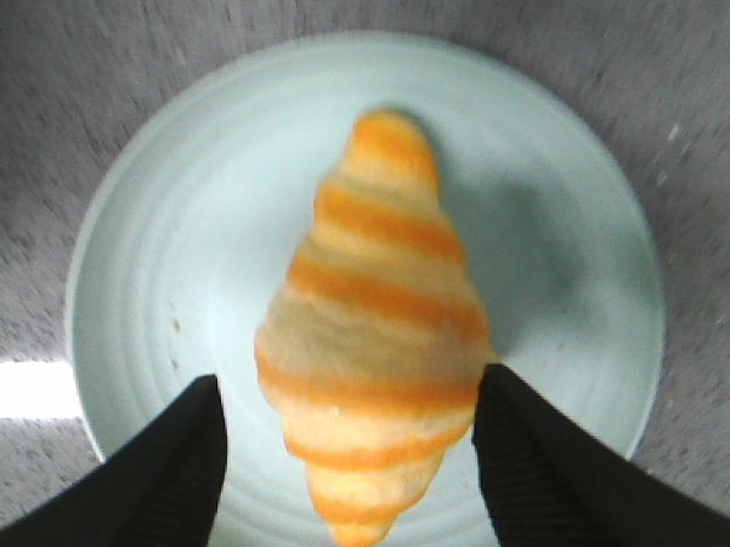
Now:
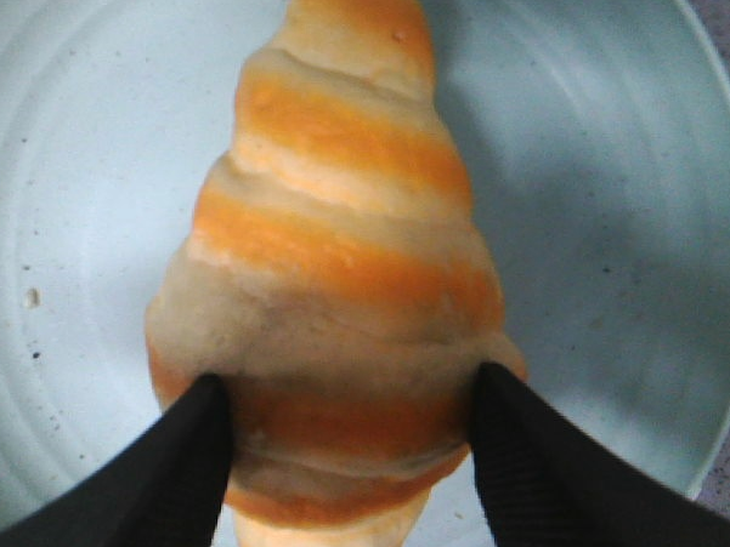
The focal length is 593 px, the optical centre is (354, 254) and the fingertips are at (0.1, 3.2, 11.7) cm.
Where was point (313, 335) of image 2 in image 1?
[364, 342]
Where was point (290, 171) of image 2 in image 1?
[350, 245]
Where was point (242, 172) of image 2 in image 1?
[320, 246]
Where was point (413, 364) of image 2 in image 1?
[424, 362]
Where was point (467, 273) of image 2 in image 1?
[461, 305]
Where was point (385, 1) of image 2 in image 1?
[406, 146]
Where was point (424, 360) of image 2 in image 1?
[431, 360]
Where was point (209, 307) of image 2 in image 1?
[300, 327]
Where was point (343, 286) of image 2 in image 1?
[381, 314]
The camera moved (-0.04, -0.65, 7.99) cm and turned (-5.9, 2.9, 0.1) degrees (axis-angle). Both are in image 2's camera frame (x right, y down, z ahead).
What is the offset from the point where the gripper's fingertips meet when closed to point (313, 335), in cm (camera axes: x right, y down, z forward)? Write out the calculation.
Same point in image 1: (364, 342)
Lens distortion: small
With the camera's turn undone = (364, 342) rotated by (5.9, -2.9, -0.1) degrees = (334, 280)
Disparity in y = 280 − 335 = -55 px
Pixels from centre = 280 − 254 = 26 px
Depth = (focal length × move down − pixels from centre × move ahead) ÷ disparity = (593 × (-0.65) − 26 × 7.99) ÷ (-55) = (-385.45 − 207.74) ÷ (-55) = -593.19 ÷ (-55) = 10.8 cm
Right of the camera = (x − centre x) × depth ÷ focal length = (313 − 354) × 10.8 ÷ 593 = -0.7 cm
Down from the camera = (y − centre y) × depth ÷ focal length = (335 − 254) × 10.8 ÷ 593 = 1.5 cm
Offset = (right, down, depth) − fingertips = (-0.7, 1.5, 10.8) − (0.1, 3.2, 11.7) = (-0.8, -1.7, -0.9) cm
Between the fingers? no
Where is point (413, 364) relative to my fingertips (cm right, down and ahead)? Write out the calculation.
Same point in image 1: (424, 362)
Lens distortion: small
With the camera's turn undone = (424, 362) rotated by (5.9, -2.9, -0.1) degrees = (393, 299)
Disparity in y = 299 − 364 = -65 px
Pixels from centre = 299 − 254 = 45 px
Depth = (focal length × move down − pixels from centre × move ahead) ÷ disparity = (593 × (-0.65) − 45 × 7.99) ÷ (-65) = (-385.45 − 359.55) ÷ (-65) = -745 ÷ (-65) = 11.5 cm
Right of the camera = (x − centre x) × depth ÷ focal length = (413 − 354) × 11.5 ÷ 593 = 1.1 cm
Down from the camera = (y − centre y) × depth ÷ focal length = (364 − 254) × 11.5 ÷ 593 = 2.1 cm
Offset = (right, down, depth) − fingertips = (1.1, 2.1, 11.5) − (0.1, 3.2, 11.7) = (1.0, -1.1, -0.2) cm
Between the fingers? maybe
